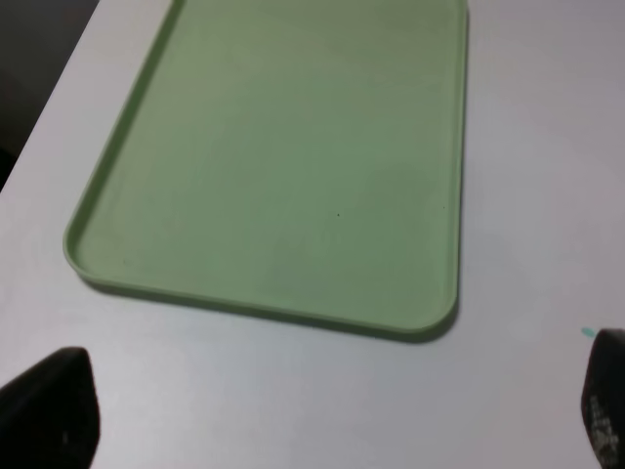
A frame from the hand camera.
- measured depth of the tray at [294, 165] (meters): 0.455
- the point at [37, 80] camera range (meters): 0.866
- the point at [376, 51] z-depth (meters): 0.531
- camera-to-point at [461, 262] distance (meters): 0.416
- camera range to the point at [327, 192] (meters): 0.442
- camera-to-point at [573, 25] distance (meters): 0.566
